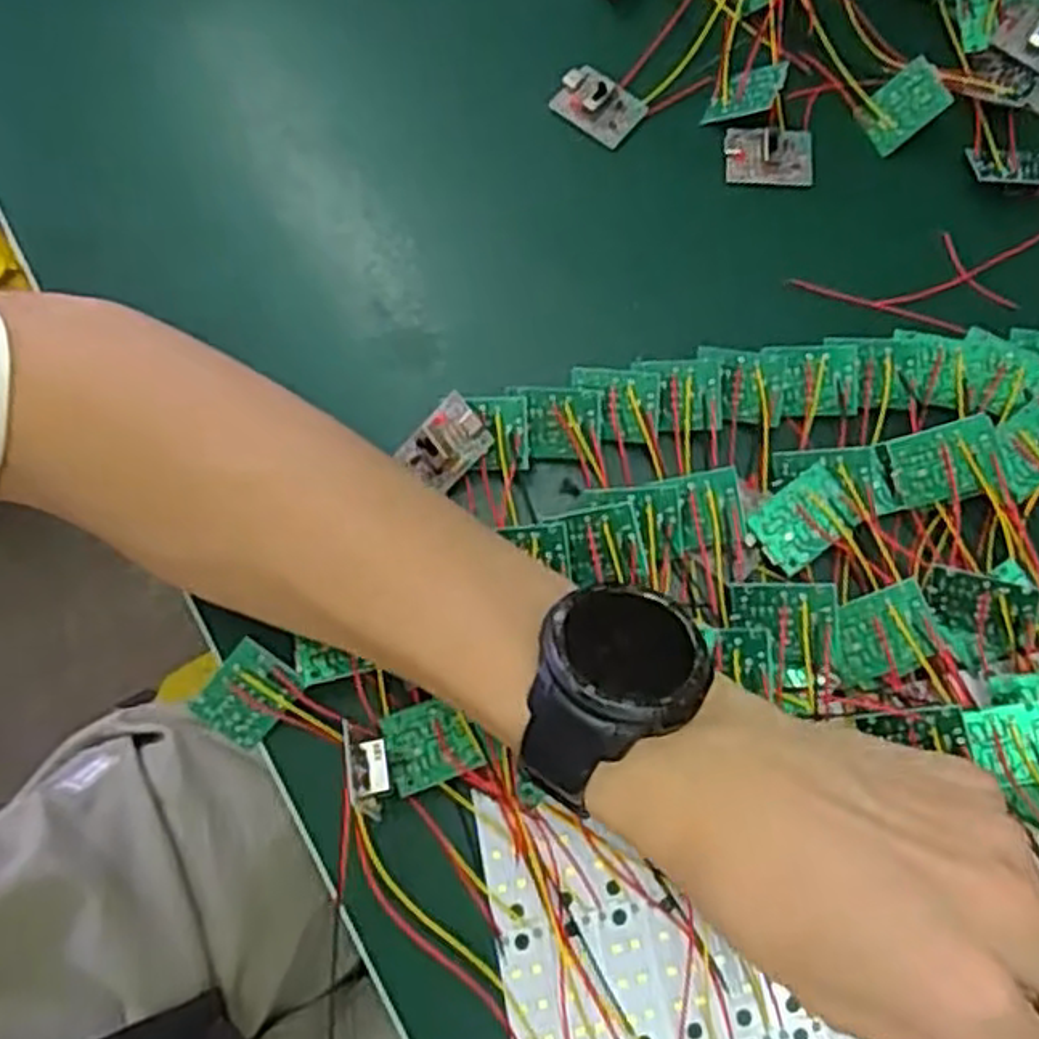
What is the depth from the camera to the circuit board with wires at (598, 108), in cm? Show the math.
Opposite edges: (562, 76), (636, 128)
Physical span parallel to the image plane: about 3.8 cm
Span in pixels = sqrt((636 - 562)^2 + (128 - 76)^2) = 90 px
Focal length: about 980 px
Distance = focal length * physical span / span in pixels = 980 * 3.8 / 90 = 41.4 cm
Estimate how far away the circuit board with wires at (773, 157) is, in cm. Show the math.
Opposite edges: (723, 157), (812, 157)
Physical span parallel to the image plane: about 3.8 cm
Span in pixels = 812 - 723 = 89 px
Distance = focal length * physical span / span in pixels = 980 * 3.8 / 89 = 41.8 cm
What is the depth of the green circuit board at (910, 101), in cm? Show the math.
Opposite edges: (865, 137), (939, 75)
Physical span parallel to the image plane: about 4.1 cm
Span in pixels = sqrt((939 - 865)^2 + (137 - 75)^2) = 97 px
Distance = focal length * physical span / span in pixels = 980 * 4.1 / 97 = 41.4 cm
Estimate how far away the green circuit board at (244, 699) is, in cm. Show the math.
Opposite edges: (277, 657), (217, 733)
Physical span parallel to the image plane: about 3.2 cm
Span in pixels = sqrt((277 - 217)^2 + (733 - 657)^2) = 97 px
Distance = focal length * physical span / span in pixels = 980 * 3.2 / 97 = 32.3 cm
